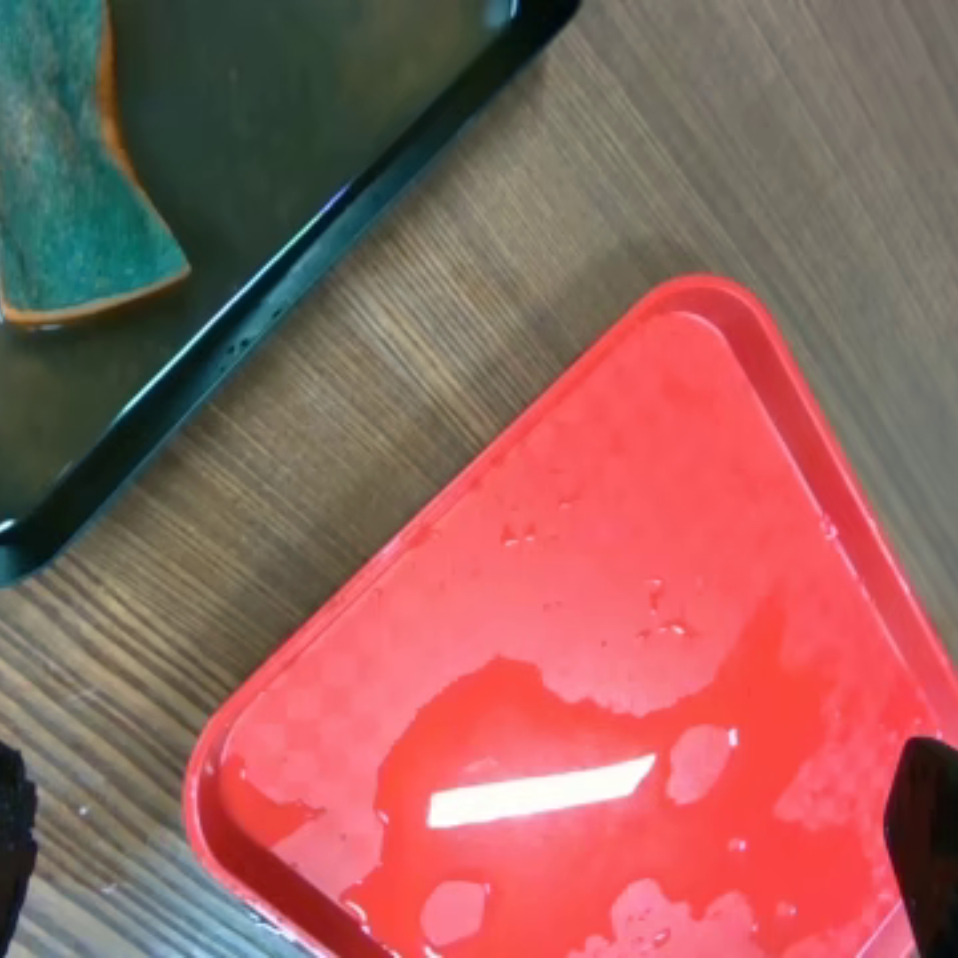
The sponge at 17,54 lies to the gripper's left.
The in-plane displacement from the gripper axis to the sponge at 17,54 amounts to 10.9 cm to the left and 7.4 cm up.
